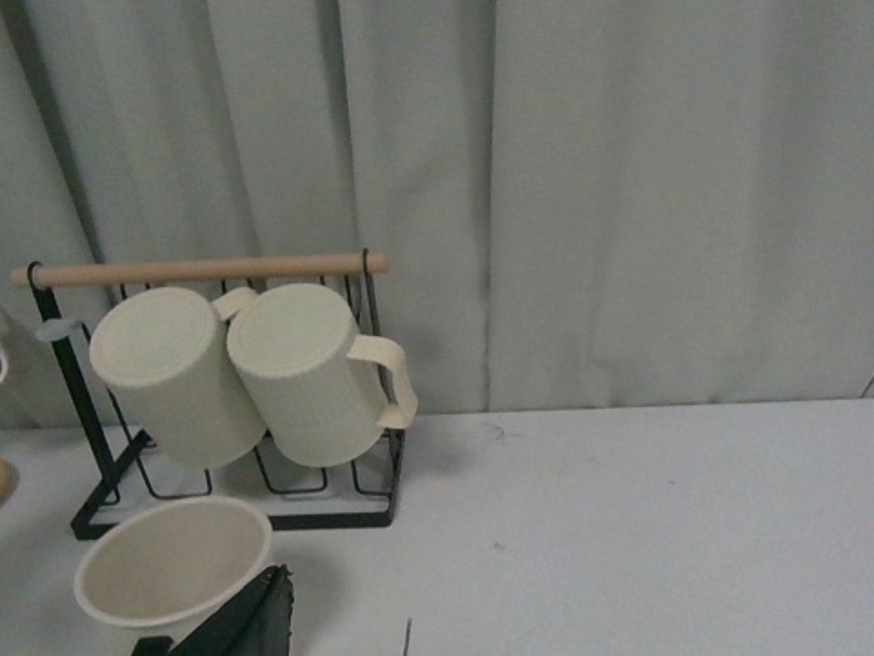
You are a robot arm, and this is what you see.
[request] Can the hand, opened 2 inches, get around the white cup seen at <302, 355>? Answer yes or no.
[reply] no
